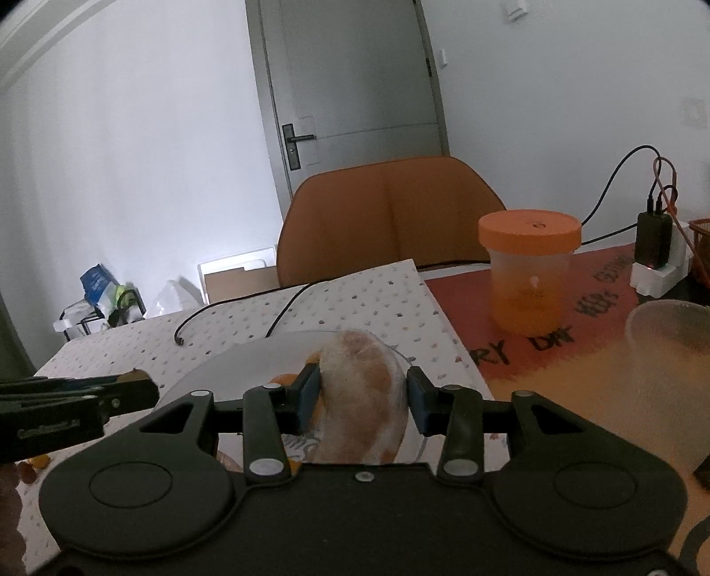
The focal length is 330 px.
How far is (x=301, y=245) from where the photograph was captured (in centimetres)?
61.3

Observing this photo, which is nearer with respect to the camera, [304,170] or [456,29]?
[456,29]

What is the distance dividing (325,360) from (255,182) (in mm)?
1591

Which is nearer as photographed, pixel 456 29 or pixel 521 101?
pixel 521 101

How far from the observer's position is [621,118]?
465 mm

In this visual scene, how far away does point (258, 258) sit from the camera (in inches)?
64.12

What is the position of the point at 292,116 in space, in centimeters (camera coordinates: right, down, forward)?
(-35.2, -84.9, 138.9)

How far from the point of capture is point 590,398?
0.654 feet

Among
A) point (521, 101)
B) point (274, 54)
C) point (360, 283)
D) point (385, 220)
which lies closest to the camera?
point (360, 283)

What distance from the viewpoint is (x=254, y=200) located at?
1543 mm

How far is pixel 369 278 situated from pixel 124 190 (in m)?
1.740

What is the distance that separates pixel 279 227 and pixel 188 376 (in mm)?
1453

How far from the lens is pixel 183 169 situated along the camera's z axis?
1.429 meters

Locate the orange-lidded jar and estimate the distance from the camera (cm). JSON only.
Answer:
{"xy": [527, 270], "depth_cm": 25.8}

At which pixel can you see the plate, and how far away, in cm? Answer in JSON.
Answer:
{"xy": [231, 365], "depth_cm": 26.4}

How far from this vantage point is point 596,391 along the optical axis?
0.203 m

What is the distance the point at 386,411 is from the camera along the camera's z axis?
0.368 feet

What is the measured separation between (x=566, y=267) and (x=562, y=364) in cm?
8.6

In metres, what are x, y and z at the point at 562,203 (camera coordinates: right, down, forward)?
(0.548, -0.255, 0.785)
